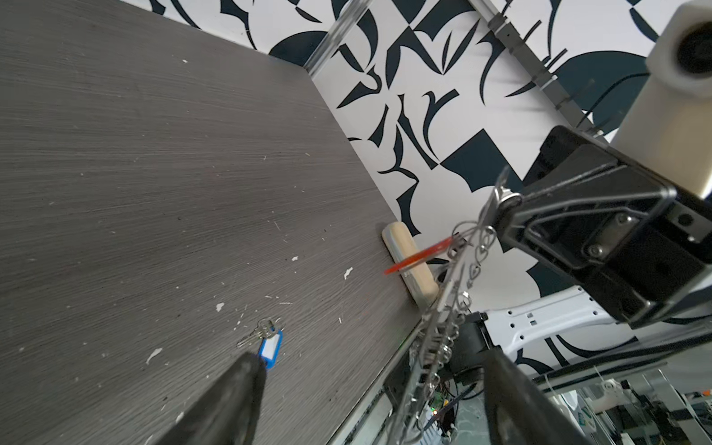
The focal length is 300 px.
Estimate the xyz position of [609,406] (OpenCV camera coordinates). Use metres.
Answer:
(0.852, 0.574, 1.014)

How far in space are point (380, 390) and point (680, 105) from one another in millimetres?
464

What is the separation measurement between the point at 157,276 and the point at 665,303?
414 millimetres

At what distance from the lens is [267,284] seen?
424 millimetres

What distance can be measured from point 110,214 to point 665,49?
0.457m

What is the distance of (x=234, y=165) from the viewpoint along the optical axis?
1.617ft

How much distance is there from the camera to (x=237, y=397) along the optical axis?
0.086 metres

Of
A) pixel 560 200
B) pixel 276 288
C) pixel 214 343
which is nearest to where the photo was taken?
pixel 560 200

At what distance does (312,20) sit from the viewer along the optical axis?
78.1 cm

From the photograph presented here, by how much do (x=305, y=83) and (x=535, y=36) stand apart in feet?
1.890

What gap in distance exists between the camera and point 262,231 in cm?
46.4

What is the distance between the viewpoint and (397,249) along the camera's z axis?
66.0 cm

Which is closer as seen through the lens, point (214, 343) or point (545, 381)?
point (214, 343)

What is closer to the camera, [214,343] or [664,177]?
[664,177]

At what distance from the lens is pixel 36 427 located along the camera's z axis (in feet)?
0.782

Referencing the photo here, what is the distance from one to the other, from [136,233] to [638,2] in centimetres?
89.5

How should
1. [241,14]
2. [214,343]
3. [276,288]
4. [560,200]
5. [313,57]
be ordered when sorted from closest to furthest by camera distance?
[560,200], [214,343], [276,288], [241,14], [313,57]

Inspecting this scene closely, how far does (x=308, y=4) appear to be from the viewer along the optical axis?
736 mm

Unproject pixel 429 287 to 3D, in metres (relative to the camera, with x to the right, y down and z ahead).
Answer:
(0.162, 0.128, 0.654)

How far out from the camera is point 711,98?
12.3 cm

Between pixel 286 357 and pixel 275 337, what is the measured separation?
0.091 ft

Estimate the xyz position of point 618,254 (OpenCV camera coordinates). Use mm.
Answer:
(146, 17, 162)
